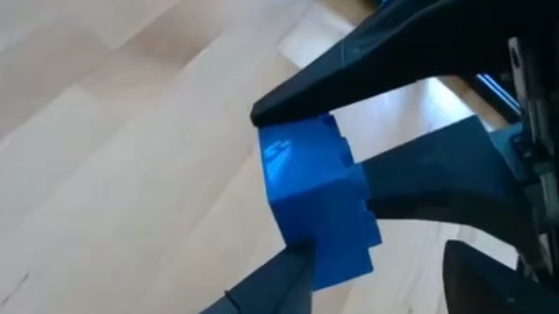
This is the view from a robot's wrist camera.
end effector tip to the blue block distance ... 2.8 centimeters
